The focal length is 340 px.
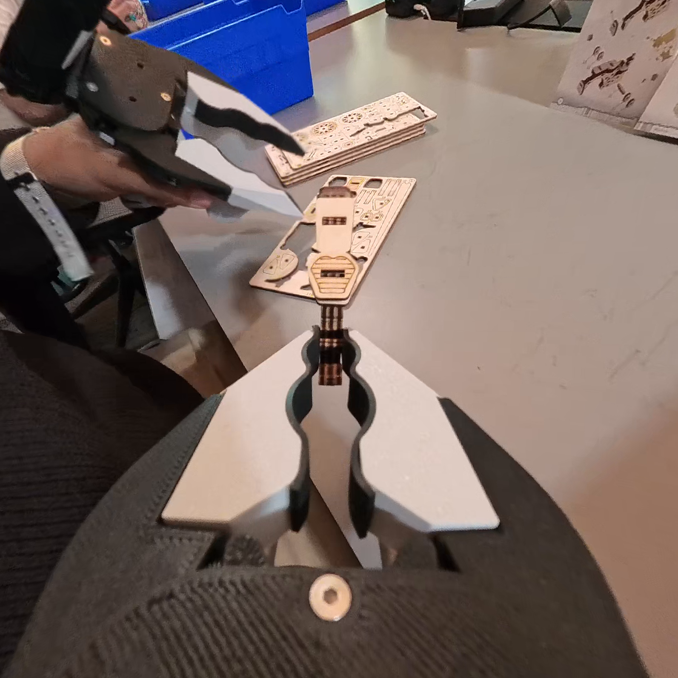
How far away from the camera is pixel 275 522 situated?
0.07 meters

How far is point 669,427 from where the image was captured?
16.3 centimetres

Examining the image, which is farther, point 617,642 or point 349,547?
point 349,547

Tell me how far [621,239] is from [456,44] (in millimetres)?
476

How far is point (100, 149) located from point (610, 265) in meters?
0.35

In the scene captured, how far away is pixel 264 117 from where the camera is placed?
0.29 m

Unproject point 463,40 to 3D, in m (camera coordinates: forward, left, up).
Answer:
(0.550, -0.184, 0.444)

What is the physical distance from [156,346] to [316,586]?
41.1cm

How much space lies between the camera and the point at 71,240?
0.925 ft

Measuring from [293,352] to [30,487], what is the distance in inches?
5.56

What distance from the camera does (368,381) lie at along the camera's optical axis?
3.94 inches

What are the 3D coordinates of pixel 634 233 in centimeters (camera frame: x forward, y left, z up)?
(24.3, -20.1, 7.0)

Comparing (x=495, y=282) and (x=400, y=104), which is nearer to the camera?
(x=495, y=282)

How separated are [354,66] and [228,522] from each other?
0.69 metres

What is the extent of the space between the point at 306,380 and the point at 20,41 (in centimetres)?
24.5

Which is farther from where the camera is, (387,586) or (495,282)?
(495,282)

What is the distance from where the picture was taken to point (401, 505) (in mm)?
65

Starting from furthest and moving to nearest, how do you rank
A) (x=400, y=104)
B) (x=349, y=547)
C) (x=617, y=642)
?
(x=400, y=104) → (x=349, y=547) → (x=617, y=642)

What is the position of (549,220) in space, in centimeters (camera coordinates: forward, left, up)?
(26.9, -15.8, 8.8)

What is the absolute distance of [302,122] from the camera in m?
0.48

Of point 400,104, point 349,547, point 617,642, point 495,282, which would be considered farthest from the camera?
point 400,104

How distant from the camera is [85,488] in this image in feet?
0.51

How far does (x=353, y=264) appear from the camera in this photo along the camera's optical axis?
13.2cm
